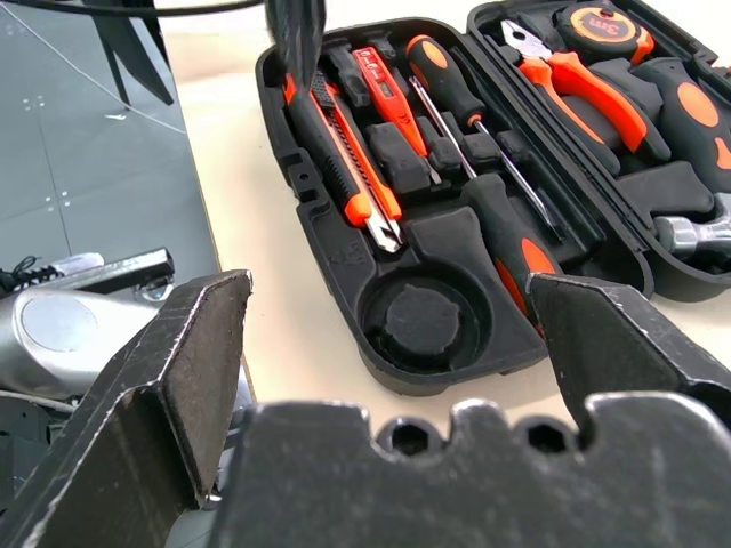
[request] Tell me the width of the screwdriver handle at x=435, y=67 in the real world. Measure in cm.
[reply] roughly 2.3 centimeters
